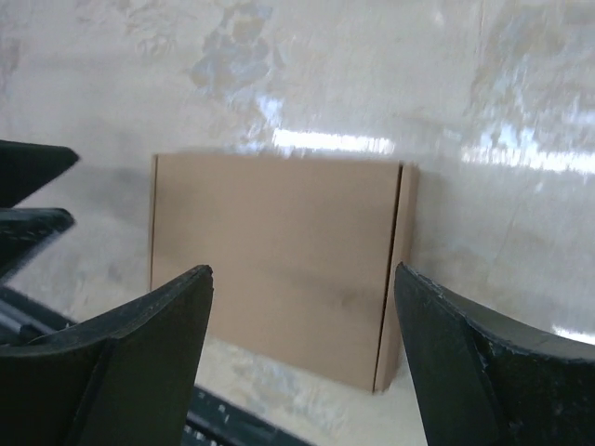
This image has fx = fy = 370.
Q: How far does the TCP still need to travel forward to reach the level of the box near (302,237), in millimetres? Digits only.
A: 59
